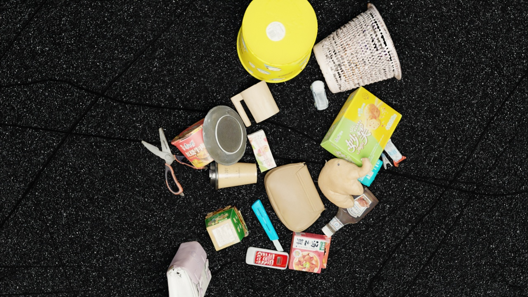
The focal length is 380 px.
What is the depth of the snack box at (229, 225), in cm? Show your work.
Edges: (219, 208), (234, 244)
Real size: about 11.9 cm
Size in the image = sqrt((234 - 219)^2 + (244 - 208)^2) = 39 px
Distance = focal length * real size / size in the image = 380 * 11.9 / 39 = 115.9 cm
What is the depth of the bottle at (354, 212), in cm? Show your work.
Edges: (325, 234), (373, 194)
Real size: about 20.0 cm
Size in the image = sqrt((373 - 325)^2 + (234 - 194)^2) = 62 px
Distance = focal length * real size / size in the image = 380 * 20.0 / 62 = 122.6 cm
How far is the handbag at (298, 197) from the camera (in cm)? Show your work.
Edges: (277, 166), (305, 229)
Real size: about 21.3 cm
Size in the image = sqrt((305 - 277)^2 + (229 - 166)^2) = 69 px
Distance = focal length * real size / size in the image = 380 * 21.3 / 69 = 117.3 cm
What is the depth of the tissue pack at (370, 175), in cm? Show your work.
Edges: (360, 182), (382, 161)
Real size: about 9.6 cm
Size in the image = sqrt((382 - 360)^2 + (182 - 161)^2) = 30 px
Distance = focal length * real size / size in the image = 380 * 9.6 / 30 = 121.6 cm
